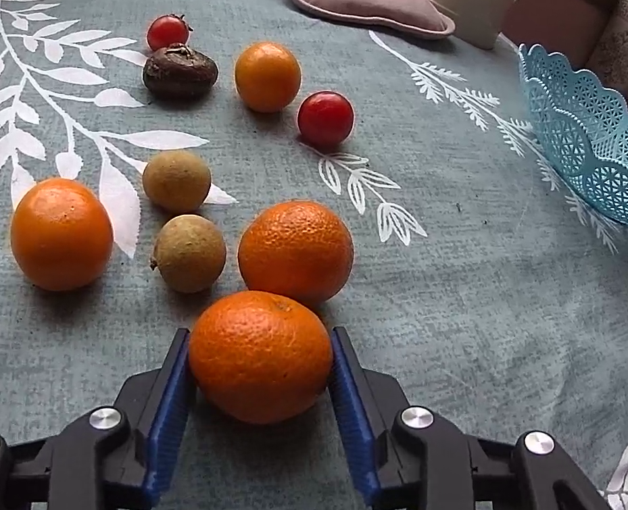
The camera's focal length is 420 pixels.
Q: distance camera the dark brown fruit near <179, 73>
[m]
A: 0.200 m.
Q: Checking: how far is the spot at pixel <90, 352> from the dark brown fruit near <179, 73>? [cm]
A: 15.4 cm.
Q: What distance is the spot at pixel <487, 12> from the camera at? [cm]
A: 40.2 cm.
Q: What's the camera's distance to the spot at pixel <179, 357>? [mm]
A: 104 mm.
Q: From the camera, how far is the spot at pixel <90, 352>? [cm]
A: 11.7 cm.
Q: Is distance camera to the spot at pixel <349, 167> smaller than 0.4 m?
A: Yes.
